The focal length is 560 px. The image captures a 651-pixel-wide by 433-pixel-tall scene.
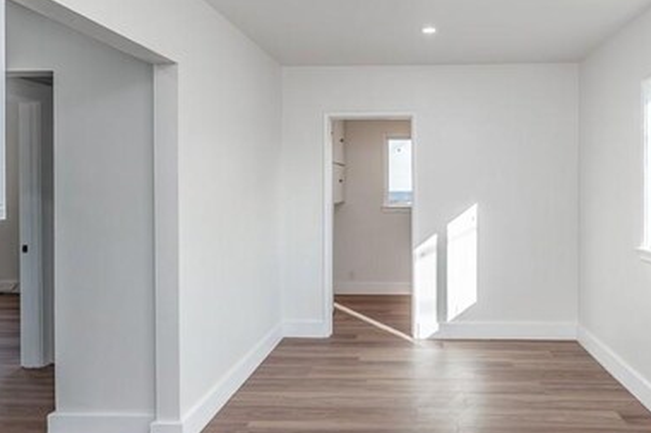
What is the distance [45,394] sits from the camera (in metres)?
4.20

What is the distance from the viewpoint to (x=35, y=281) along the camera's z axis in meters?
4.79

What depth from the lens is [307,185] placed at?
526cm

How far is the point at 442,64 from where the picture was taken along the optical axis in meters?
4.91

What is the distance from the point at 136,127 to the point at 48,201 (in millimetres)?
2005

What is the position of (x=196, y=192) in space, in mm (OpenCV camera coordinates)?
(-727, -142, 3339)

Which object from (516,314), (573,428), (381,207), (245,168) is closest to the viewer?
(573,428)

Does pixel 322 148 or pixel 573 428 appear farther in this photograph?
pixel 322 148

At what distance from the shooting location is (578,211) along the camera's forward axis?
15.8ft

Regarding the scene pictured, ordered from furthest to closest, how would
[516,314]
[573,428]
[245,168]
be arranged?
[516,314], [245,168], [573,428]

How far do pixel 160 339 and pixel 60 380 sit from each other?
70 centimetres

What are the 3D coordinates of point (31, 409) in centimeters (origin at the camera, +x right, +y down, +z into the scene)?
(-185, 123, 390)

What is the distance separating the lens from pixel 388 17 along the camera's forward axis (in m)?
3.58

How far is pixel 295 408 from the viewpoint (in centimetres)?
364

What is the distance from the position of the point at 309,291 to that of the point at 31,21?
3.05 meters

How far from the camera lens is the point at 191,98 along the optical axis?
10.6 feet

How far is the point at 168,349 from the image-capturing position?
3153 mm

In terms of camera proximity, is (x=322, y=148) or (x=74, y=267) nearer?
(x=74, y=267)

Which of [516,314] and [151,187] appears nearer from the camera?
[151,187]

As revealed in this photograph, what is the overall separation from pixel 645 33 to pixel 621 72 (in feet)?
1.53

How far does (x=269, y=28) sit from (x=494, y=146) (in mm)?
2268

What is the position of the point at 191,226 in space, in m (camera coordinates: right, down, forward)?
(-0.74, 0.05, 3.27)

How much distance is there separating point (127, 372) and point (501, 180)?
3.35 meters
